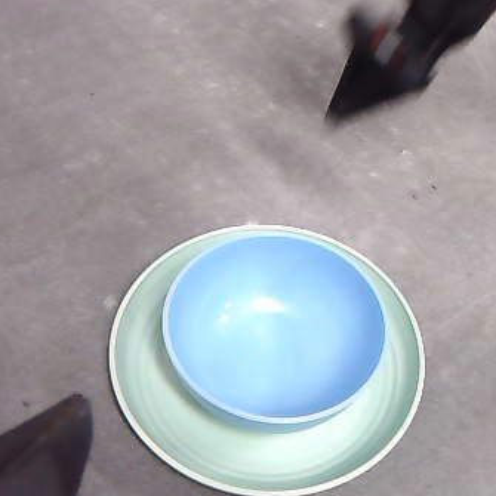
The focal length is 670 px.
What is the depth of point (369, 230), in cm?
54.5
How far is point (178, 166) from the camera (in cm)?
55.3
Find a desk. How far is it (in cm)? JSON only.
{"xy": [34, 144], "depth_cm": 53.9}
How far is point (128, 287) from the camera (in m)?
0.473
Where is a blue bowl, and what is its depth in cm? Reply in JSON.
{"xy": [276, 326], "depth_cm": 46.3}
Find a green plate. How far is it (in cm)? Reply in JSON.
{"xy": [399, 369], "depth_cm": 45.6}
